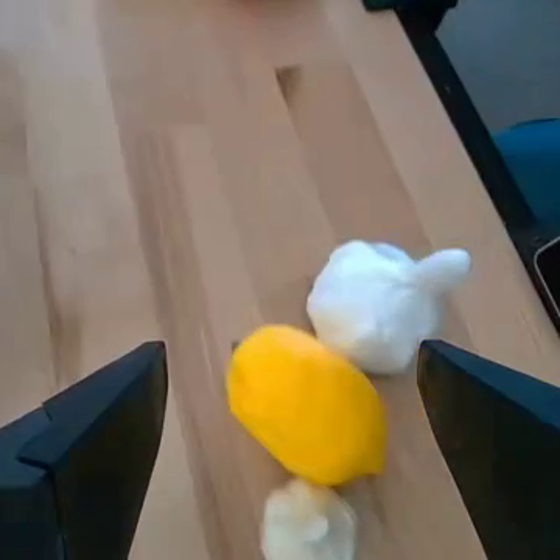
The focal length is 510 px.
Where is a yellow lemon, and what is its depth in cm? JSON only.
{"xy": [302, 395], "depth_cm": 17.6}
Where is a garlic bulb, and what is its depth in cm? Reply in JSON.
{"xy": [310, 521], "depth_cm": 17.9}
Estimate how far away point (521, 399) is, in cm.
7.5
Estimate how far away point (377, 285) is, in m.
0.194
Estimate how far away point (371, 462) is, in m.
0.179
